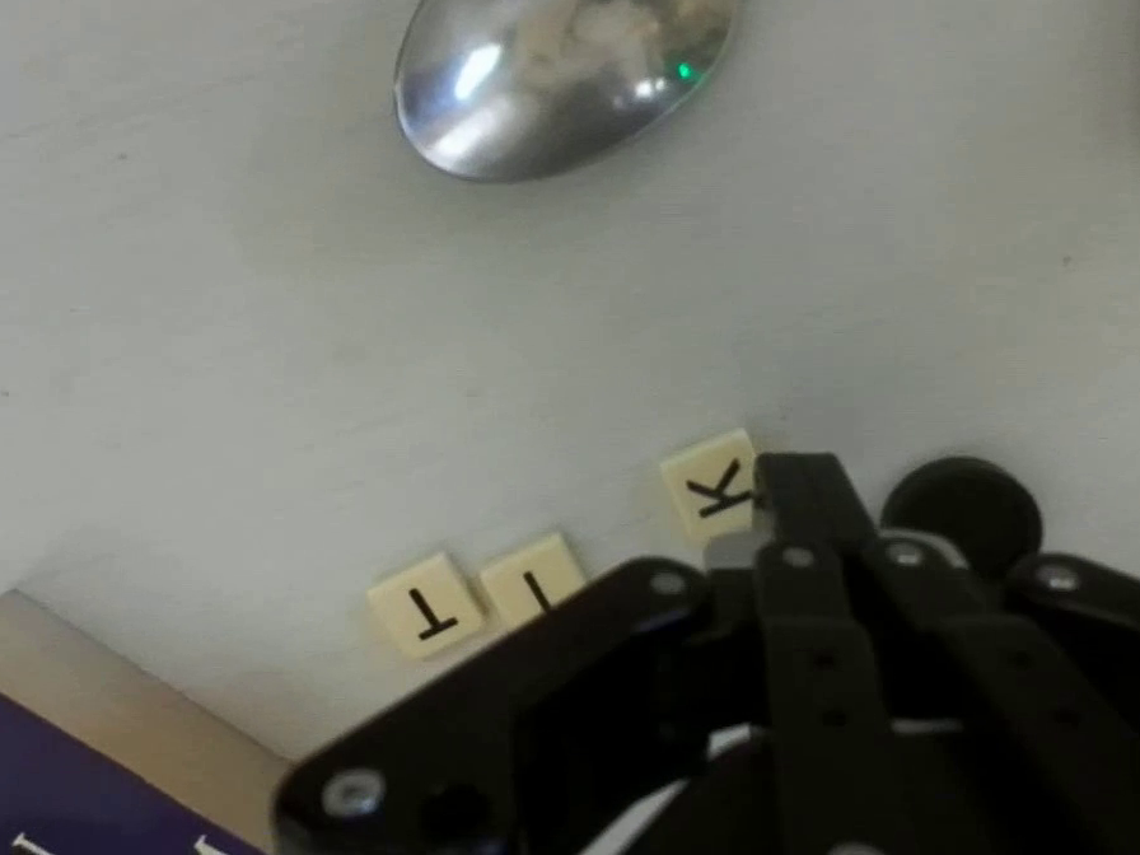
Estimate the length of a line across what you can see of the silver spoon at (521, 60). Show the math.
Actual size ≈ 5.1 cm
Opposite edges: (397, 60), (718, 60)
Size in pixels = 718 - 397 = 321 px
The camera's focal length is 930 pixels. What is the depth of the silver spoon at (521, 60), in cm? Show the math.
Depth = focal length · actual size / size in pixels = 930 · 5.1 / 321 = 14.8 cm
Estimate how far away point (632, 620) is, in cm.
11.2
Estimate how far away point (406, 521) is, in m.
0.190
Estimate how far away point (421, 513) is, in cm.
18.9
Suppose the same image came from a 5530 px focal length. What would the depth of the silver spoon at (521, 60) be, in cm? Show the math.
Depth = focal length · actual size / size in pixels = 5530 · 5.1 / 321 = 87.9 cm
